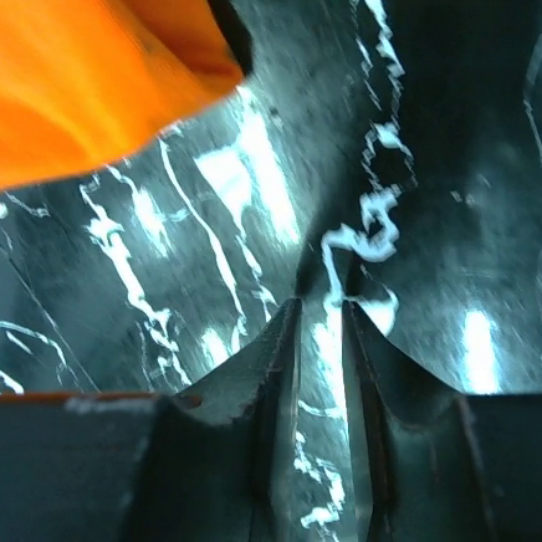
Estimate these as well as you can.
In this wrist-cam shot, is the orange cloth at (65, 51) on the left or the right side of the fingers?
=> Left
